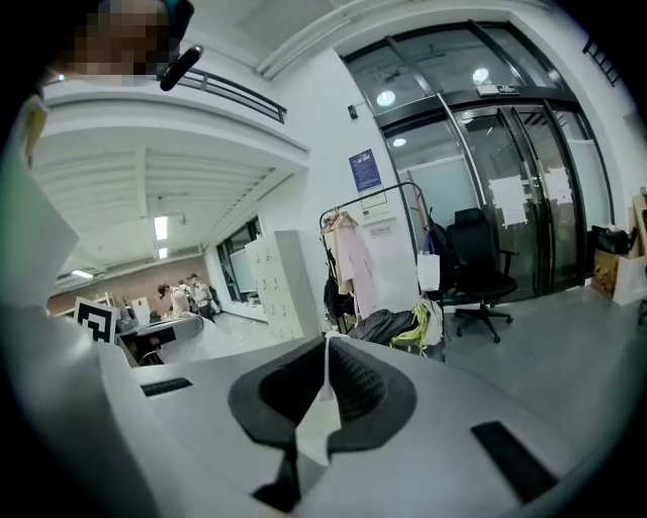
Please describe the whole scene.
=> This is a wide fisheye view of a bright indoor space with white walls and a grey floor. A clothes rack with a pink garment and bags around it stands near an office chair and large glass doors, and pale lockers line the wall further back. A few people are gathered in the background on the left, while part of a grey and black gripper fills the foreground.
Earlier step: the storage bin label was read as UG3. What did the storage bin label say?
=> It said UG3.
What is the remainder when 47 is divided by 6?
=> The remainder is 5.
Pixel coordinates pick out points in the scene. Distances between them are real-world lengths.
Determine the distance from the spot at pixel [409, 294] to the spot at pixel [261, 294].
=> roughly 2.27 m
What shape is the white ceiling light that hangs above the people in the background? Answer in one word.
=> Rectangular
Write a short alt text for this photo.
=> Fisheye view of a white-walled workspace with a clothes rack, an office chair and glass doors.
